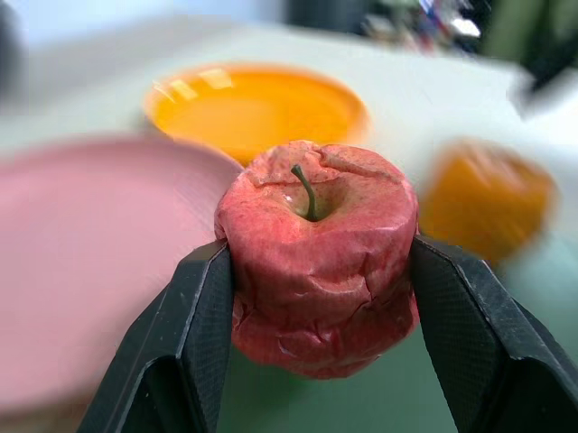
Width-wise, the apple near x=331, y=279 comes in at 46 millimetres.
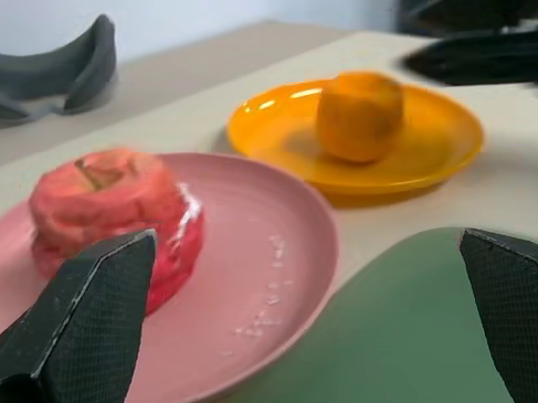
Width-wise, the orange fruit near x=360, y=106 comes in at 60 millimetres.
